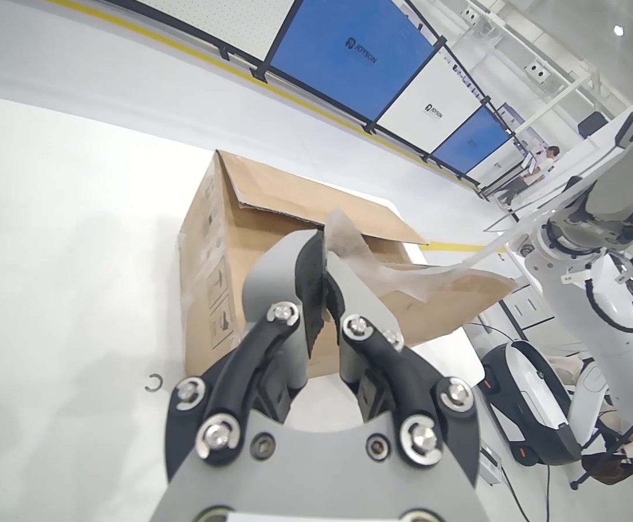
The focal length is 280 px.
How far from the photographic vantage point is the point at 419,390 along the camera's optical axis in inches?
2.76

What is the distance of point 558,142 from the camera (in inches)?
182.06

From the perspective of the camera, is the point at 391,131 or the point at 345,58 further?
the point at 391,131

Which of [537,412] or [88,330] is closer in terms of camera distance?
[88,330]

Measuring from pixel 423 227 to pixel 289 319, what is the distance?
114.20 inches

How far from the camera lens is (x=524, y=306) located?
2.549 metres

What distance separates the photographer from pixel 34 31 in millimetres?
1207

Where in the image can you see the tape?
[400,281]

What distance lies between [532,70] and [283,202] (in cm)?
632.2

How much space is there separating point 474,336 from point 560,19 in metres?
5.697

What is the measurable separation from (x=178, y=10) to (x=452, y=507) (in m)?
2.609

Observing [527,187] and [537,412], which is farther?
[527,187]

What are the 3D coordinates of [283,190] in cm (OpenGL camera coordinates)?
(-3.7, 8.0, -30.9)

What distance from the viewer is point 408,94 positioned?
300.5 centimetres

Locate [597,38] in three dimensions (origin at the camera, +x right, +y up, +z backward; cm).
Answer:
(442.5, 351.8, -359.1)

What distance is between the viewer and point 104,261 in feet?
1.077

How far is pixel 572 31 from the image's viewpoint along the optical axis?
384.6 cm

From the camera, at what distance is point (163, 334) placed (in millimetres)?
326
